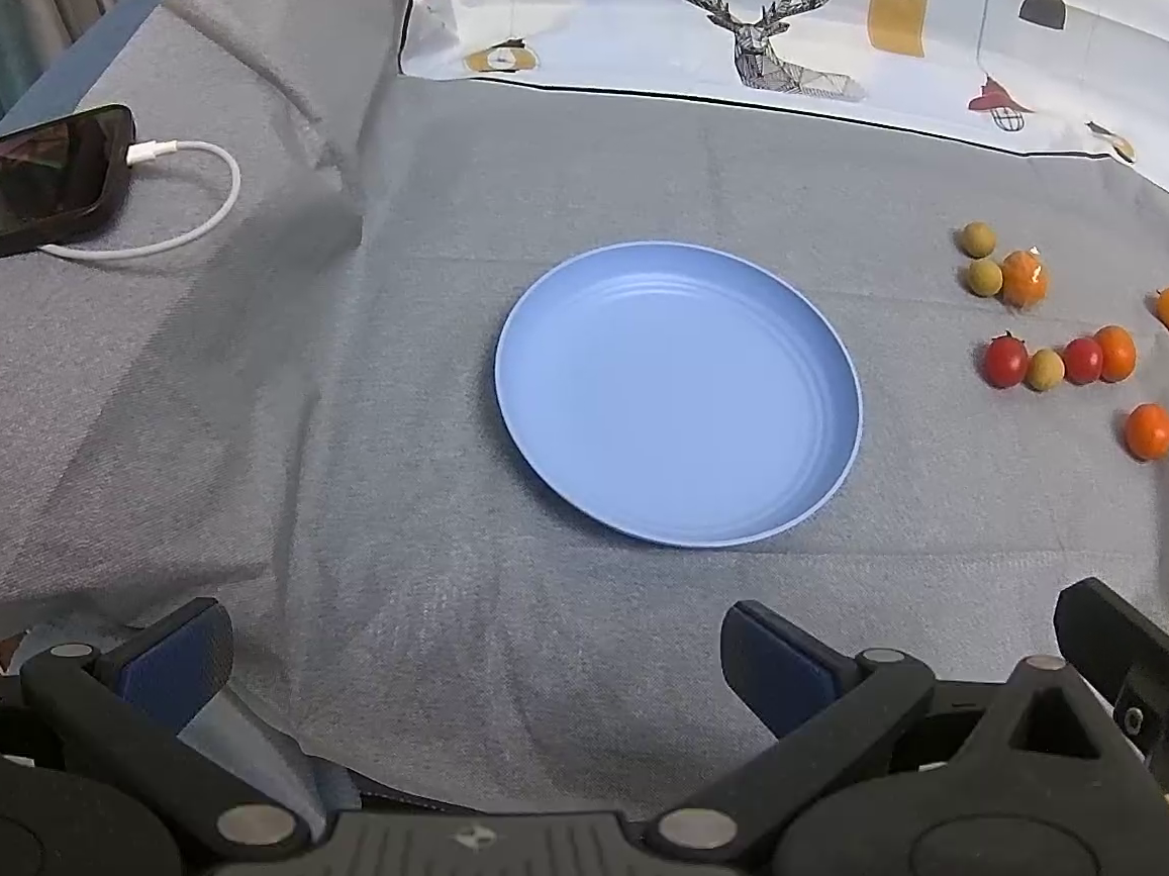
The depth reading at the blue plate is 15.6 inches.
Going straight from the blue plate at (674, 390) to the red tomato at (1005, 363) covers 8.7 inches.
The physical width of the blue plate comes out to 7.7 inches.
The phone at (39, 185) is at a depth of 10.5 inches.
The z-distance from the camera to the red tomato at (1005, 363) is 15.0 inches.
